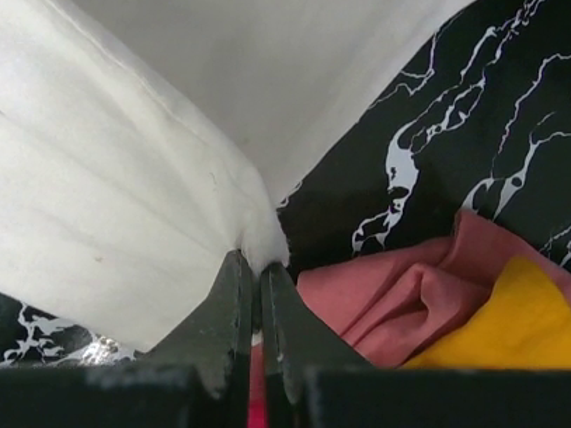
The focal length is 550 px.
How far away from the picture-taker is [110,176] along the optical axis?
18.9 centimetres

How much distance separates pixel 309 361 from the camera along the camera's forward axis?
7.8 cm

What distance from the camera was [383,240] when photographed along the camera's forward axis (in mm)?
271

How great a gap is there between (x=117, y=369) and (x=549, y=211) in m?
0.293

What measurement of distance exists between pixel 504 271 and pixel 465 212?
3.8 cm

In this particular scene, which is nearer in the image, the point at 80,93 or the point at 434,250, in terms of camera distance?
the point at 80,93

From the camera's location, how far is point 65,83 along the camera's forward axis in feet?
0.558

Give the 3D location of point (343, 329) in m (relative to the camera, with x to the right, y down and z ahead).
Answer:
(0.027, 0.054, 0.261)

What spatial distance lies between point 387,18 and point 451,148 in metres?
0.071

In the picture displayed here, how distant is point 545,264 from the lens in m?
0.284

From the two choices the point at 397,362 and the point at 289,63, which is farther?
the point at 397,362

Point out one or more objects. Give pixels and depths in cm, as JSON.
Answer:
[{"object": "pink tee", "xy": [399, 289], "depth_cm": 25.0}, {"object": "orange tee", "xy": [518, 323], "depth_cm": 23.1}]

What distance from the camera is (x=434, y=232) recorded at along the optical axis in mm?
276

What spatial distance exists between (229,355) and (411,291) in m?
0.181

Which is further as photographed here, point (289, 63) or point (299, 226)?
point (299, 226)

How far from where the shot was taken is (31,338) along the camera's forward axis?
0.826 ft

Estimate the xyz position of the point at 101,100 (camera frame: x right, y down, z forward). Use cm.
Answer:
(-5.9, -3.6, 17.2)

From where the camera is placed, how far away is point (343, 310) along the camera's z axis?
257 mm
